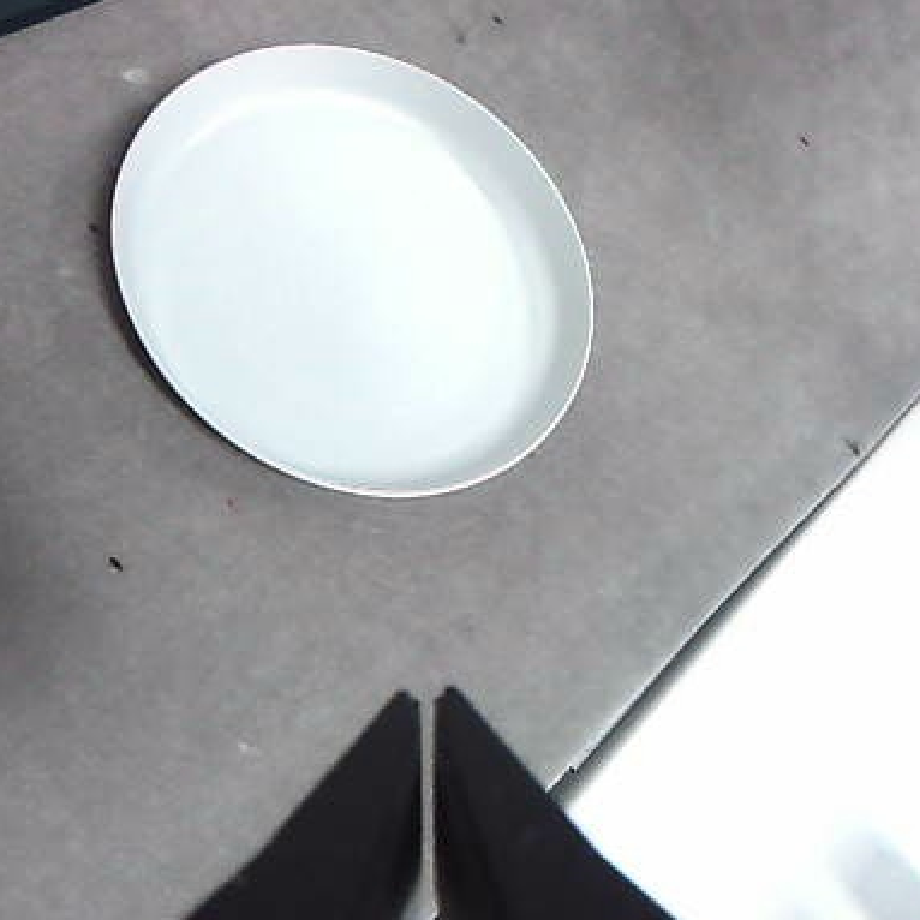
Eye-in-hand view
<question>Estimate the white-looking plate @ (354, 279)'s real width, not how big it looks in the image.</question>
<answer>I'd say 7.5 inches.</answer>
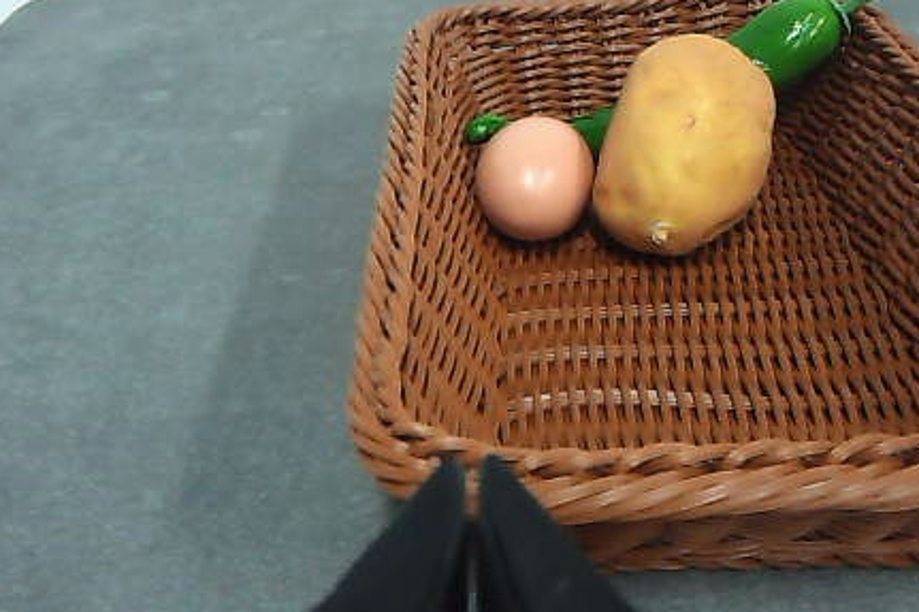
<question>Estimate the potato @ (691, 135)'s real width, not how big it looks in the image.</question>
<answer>I'd say 2.1 inches.</answer>
